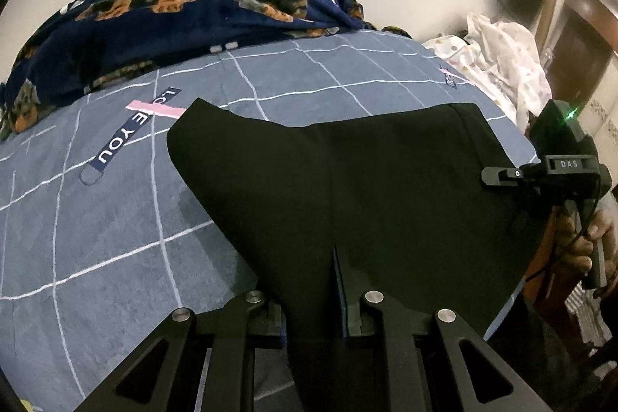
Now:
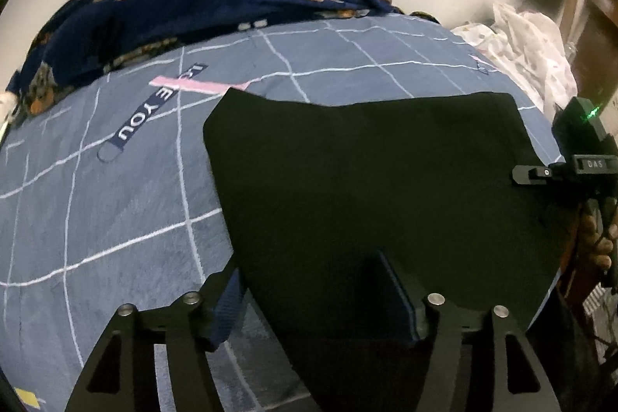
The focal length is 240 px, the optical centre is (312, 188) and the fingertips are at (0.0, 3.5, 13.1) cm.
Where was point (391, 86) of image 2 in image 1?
[354, 107]
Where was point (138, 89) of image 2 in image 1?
[116, 112]
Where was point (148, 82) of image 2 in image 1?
[125, 106]
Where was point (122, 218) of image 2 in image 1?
[104, 237]
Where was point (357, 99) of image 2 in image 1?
[320, 120]
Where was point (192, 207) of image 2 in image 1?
[166, 227]
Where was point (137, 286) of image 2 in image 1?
[120, 298]
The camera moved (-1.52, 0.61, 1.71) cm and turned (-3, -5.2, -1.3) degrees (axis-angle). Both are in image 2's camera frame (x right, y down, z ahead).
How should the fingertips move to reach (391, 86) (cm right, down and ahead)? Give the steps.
In image 1: (354, 107)
Lens distortion: too large to triangulate
Depth by eye: about 25.0 cm
Right of the camera: about 9.2 cm
Down from the camera: about -11.9 cm
Offset = (right, down, depth) - fingertips = (9.2, -11.9, 25.0) - (0.0, 3.5, 13.1) = (9.2, -15.4, 11.9) cm
Between the fingers? no
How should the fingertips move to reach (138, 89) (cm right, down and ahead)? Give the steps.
In image 1: (116, 112)
Lens distortion: too large to triangulate
Depth by eye: about 20.6 cm
Right of the camera: about -20.1 cm
Down from the camera: about -11.5 cm
Offset = (right, down, depth) - fingertips = (-20.1, -11.5, 20.6) - (0.0, 3.5, 13.1) = (-20.1, -15.0, 7.5) cm
Between the fingers? no
